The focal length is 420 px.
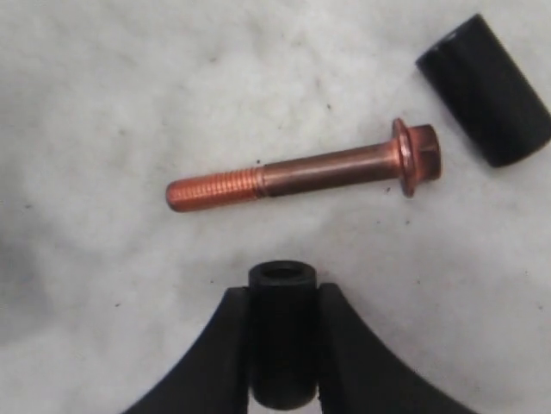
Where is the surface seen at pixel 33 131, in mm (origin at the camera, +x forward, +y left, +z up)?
(113, 65, 15)

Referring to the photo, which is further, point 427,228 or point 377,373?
point 427,228

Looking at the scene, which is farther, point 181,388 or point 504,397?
point 504,397

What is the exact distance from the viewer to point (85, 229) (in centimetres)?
11.7

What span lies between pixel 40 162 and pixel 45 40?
0.103ft

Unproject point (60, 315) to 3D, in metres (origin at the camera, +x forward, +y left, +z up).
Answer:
(0.122, 0.062, -0.036)

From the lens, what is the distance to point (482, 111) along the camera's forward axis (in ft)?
0.30

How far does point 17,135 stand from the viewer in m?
0.11

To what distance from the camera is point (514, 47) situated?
103 millimetres

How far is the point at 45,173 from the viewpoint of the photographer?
0.11m

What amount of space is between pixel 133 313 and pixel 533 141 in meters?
0.11

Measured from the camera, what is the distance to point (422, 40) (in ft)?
0.34

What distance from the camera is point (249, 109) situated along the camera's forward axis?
109 mm

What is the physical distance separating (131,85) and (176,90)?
12 mm

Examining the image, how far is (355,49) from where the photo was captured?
105 mm

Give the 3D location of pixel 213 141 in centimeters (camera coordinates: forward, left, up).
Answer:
(11.1, 1.7, 1.2)

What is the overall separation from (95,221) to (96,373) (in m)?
0.05

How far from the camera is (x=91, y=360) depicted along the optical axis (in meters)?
0.12

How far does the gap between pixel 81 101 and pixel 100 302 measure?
56mm

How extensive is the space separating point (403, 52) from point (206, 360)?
0.273 ft

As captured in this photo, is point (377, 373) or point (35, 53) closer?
point (377, 373)
